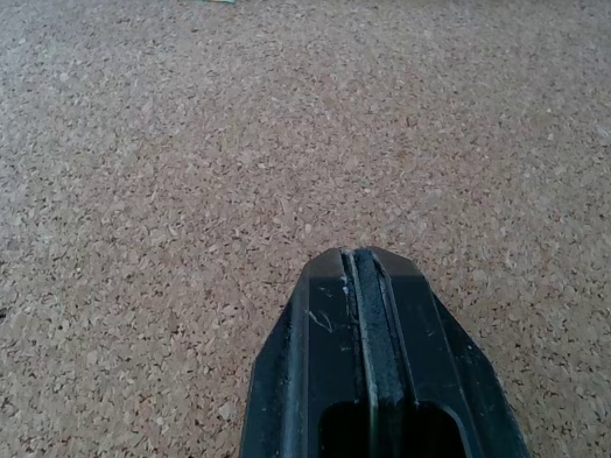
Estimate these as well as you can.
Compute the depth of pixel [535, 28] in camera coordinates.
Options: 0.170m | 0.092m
0.170m
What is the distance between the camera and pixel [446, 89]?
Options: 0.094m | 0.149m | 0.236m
0.149m
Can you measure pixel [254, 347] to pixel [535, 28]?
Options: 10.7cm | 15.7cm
15.7cm
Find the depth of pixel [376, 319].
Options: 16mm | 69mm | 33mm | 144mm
69mm
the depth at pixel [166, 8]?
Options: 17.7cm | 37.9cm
17.7cm
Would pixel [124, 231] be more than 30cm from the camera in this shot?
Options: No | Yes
No
